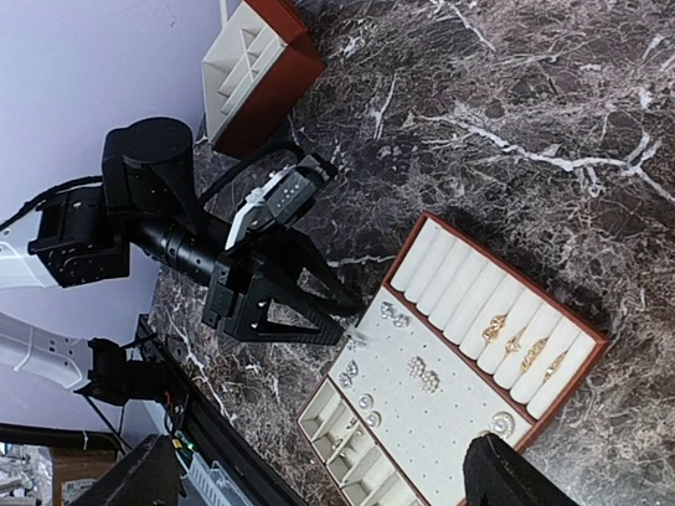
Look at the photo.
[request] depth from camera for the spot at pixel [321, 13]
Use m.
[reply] 0.504 meters
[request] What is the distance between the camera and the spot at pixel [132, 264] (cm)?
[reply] 73.9 centimeters
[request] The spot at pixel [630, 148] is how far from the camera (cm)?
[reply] 21.2 centimeters
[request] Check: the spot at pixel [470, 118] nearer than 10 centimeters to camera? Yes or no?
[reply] no
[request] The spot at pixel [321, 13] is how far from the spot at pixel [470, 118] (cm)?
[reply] 31.5 centimeters
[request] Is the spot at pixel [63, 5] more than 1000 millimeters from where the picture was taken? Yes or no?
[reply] no
